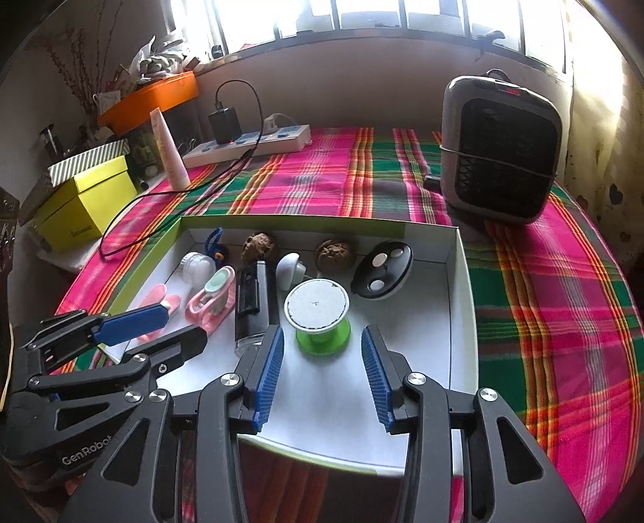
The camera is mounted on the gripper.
> State how much farther from the camera the surface at (393,267) is than the surface at (458,419).
8.5 centimeters.
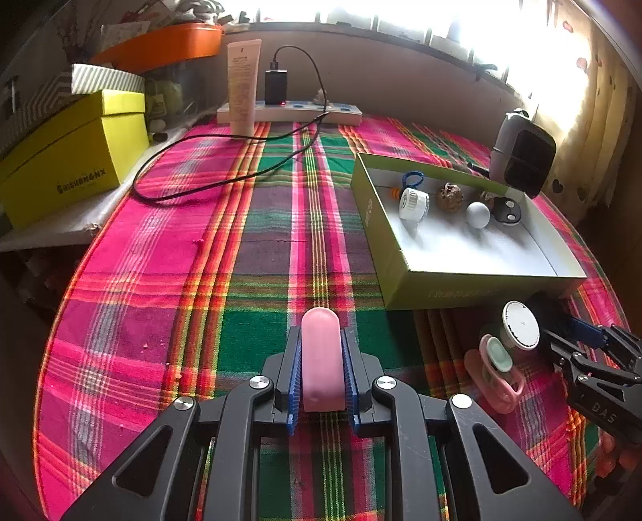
> State how much farther from the camera the surface at (273,127) is than the surface at (232,106).
8.4 centimeters.
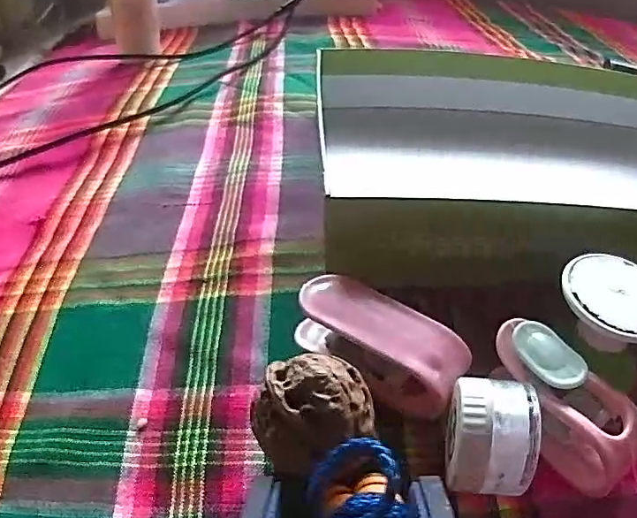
> State how much farther from the camera the surface at (307,126) is than the surface at (238,255).
7.8 centimeters.
